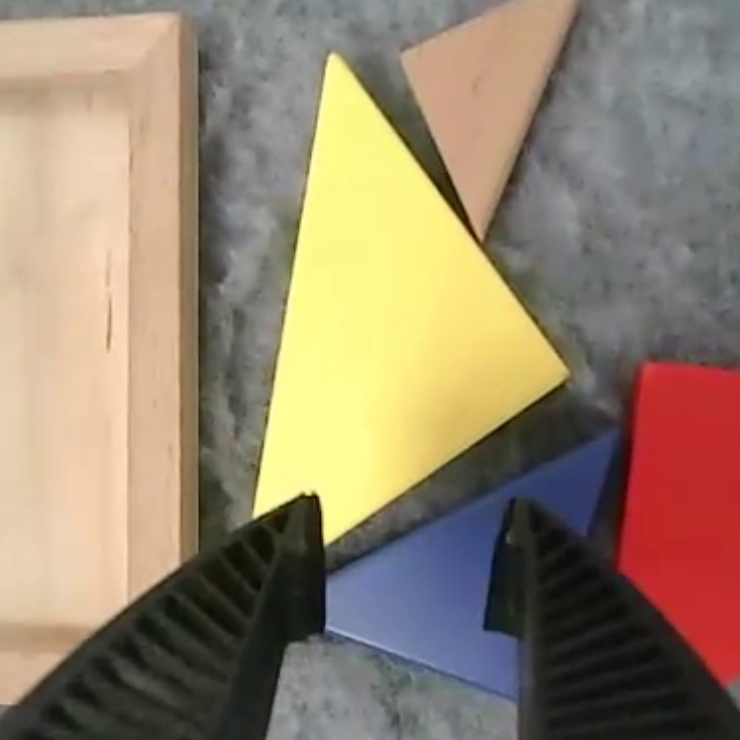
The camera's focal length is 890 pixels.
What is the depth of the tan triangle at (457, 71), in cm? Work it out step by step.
True size ≈ 2.4 cm
Opposite edges: (407, 51), (536, 104)
Size in pixels = √((536 - 407)² + (104 - 51)²) = 139 px
Depth = focal length × true size / size in pixels = 890 × 2.4 / 139 = 15.4 cm
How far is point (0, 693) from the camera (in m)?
0.160
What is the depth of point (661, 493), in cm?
14.8
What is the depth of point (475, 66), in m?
0.152
